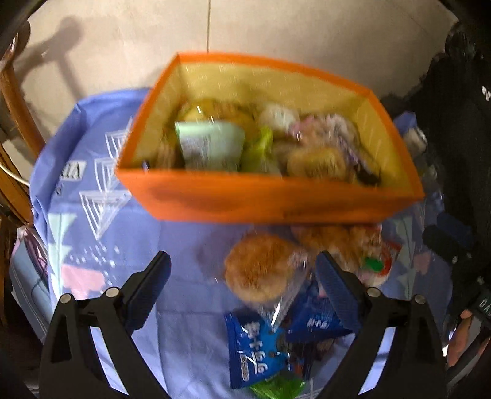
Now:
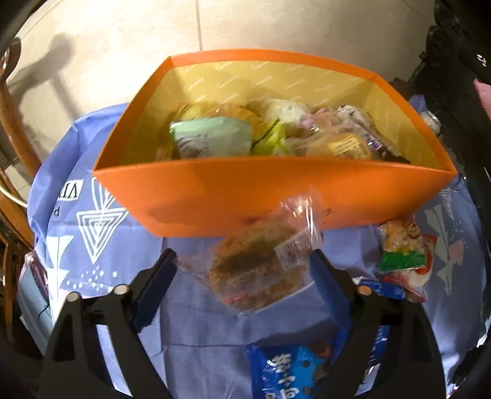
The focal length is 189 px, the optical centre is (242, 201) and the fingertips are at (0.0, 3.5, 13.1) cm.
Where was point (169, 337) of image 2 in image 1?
[162, 304]
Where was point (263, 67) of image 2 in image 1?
[263, 72]
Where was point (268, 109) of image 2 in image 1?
[262, 112]
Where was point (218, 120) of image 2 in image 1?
[217, 127]
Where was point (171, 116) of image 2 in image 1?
[174, 111]
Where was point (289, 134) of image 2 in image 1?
[277, 138]
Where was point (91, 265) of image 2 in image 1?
[95, 242]
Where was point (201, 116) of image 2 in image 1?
[203, 117]
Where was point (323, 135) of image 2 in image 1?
[306, 147]
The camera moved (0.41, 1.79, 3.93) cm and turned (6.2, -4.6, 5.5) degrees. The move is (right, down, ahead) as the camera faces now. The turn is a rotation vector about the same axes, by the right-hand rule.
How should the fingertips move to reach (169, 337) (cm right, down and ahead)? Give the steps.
In image 1: (162, 304)
Lens distortion: too large to triangulate
Depth ≈ 13.8 cm
Right of the camera ≈ -7.1 cm
Down from the camera ≈ 13.2 cm
From the fingertips = (right, down, depth) - fingertips = (-7.1, 13.2, 13.8) - (0.0, 3.5, 13.1) = (-7.1, 9.7, 0.7) cm
Between the fingers? no
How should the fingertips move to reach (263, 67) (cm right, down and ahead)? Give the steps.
In image 1: (263, 72)
Lens distortion: too large to triangulate
Depth ≈ 22.0 cm
Right of the camera ≈ 3.0 cm
Down from the camera ≈ -19.4 cm
From the fingertips = (right, down, depth) - fingertips = (3.0, -19.4, 22.0) - (0.0, 3.5, 13.1) = (3.0, -22.9, 8.9) cm
Between the fingers? no
